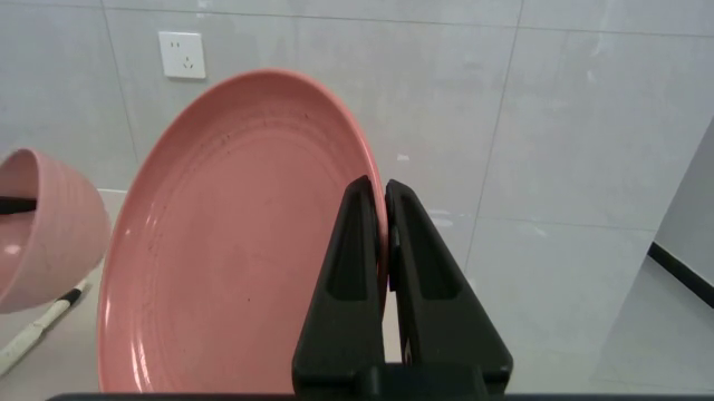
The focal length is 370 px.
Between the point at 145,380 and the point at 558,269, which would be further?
the point at 558,269

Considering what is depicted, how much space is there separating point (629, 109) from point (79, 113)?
1039 mm

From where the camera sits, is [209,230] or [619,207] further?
[619,207]

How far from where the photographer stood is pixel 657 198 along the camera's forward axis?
706mm

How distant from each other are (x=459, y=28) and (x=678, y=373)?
59.25 inches

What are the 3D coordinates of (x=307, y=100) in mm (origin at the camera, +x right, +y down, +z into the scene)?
(-18, -39, 144)

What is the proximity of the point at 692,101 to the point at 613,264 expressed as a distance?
1.174 ft

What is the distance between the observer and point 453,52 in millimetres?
610

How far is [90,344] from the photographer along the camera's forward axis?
447mm

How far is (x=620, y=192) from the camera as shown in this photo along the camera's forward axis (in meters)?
0.71

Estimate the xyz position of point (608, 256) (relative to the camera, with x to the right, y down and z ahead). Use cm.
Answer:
(55.9, 12.3, 78.3)

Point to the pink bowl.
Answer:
(45, 228)

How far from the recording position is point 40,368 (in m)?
0.41

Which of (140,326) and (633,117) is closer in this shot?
(140,326)

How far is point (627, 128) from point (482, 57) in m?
0.30

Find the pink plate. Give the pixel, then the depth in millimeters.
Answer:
(235, 233), 161 millimeters

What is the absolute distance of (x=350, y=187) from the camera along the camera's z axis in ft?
0.36

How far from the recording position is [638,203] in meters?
0.71

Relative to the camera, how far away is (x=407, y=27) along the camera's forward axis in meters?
0.60
